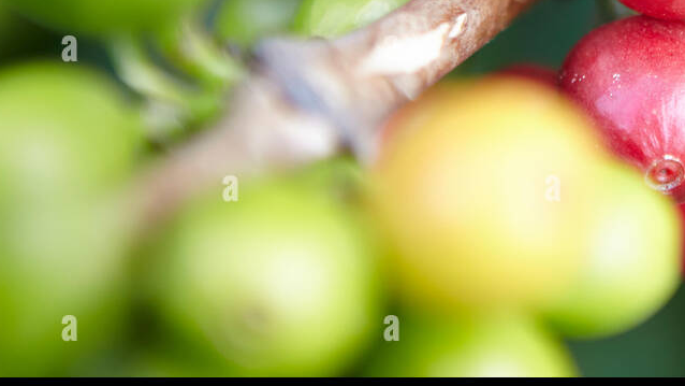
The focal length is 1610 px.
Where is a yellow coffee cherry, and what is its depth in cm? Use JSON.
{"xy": [485, 195], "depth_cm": 8.6}
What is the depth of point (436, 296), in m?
0.088
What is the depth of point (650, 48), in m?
0.104
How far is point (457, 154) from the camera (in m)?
0.087
